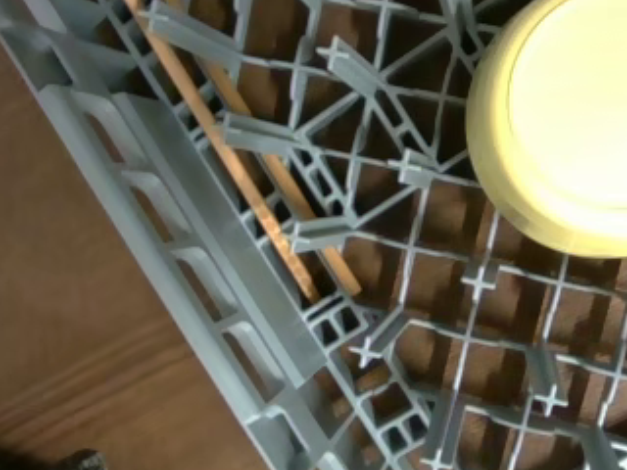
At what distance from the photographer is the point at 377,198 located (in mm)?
336

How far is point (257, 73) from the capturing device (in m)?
0.35

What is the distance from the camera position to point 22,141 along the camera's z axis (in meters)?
0.41

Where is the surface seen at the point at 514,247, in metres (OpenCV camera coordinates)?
(0.105, 0.007, 0.319)

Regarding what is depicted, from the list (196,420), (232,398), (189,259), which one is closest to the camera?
(232,398)

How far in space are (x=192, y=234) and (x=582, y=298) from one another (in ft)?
0.64

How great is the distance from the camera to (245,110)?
0.35m

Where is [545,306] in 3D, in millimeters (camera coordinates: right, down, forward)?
(121, 37, 318)

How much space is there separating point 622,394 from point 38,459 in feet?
1.15

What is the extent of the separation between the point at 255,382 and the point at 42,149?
205mm

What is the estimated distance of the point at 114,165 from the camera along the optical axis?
282mm

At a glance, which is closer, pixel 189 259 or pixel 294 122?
pixel 189 259

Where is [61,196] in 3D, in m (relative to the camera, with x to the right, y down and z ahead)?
(-0.145, -0.022, 0.401)

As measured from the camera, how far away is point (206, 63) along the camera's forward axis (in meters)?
0.34

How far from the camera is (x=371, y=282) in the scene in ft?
1.13

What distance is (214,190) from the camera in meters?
0.35

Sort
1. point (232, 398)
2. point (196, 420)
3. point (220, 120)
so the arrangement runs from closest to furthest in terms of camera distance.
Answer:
point (232, 398) → point (220, 120) → point (196, 420)

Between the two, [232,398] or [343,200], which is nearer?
[232,398]

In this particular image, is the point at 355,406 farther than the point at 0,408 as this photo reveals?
No

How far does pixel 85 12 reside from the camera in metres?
0.35

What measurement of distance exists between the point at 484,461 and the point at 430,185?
0.15 meters

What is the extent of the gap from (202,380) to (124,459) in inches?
2.89

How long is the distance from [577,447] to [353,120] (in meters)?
0.21
